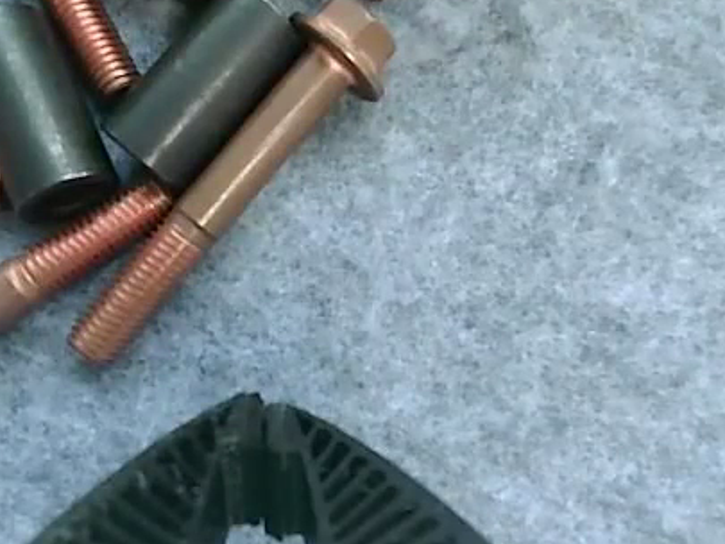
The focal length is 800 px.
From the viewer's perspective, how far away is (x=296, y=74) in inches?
5.26

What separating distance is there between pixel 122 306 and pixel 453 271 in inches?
2.24

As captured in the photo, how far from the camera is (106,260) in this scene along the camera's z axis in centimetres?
14.5

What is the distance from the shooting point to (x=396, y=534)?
0.096m

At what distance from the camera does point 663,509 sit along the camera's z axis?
5.27 inches

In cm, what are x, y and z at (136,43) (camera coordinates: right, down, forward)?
(-4.3, -4.3, 15.5)

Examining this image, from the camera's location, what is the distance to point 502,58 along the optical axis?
0.479 ft

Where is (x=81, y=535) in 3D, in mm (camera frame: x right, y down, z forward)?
(-32, 30, 93)

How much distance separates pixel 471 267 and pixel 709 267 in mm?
41

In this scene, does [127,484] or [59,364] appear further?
[59,364]

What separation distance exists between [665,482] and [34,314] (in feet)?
0.373

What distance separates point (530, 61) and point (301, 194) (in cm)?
4.8

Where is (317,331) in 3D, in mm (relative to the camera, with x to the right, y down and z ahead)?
(-8, 11, 142)

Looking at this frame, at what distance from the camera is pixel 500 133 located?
145 millimetres

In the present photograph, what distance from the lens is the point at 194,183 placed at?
135 millimetres

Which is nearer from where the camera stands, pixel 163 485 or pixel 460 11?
pixel 163 485

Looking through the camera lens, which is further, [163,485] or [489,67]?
[489,67]

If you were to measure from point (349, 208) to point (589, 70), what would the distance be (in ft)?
0.163

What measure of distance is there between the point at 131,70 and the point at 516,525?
10.3 centimetres

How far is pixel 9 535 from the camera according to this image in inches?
5.52

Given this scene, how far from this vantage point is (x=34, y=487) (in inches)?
5.57
